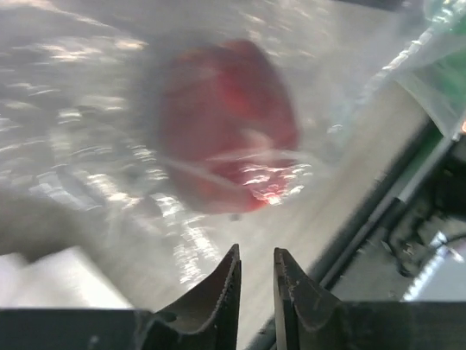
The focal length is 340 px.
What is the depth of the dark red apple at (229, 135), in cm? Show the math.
Physical size ≈ 10.9 cm
Endpoints: (208, 46), (248, 211)
Apparent size = sqrt((248 - 208)^2 + (211 - 46)^2) = 170 px
Distance from the camera = focal length * physical size / apparent size = 340 * 10.9 / 170 = 21.8 cm
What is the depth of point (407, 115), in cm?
32.5
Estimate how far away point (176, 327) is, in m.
0.04
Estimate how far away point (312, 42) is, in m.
0.24
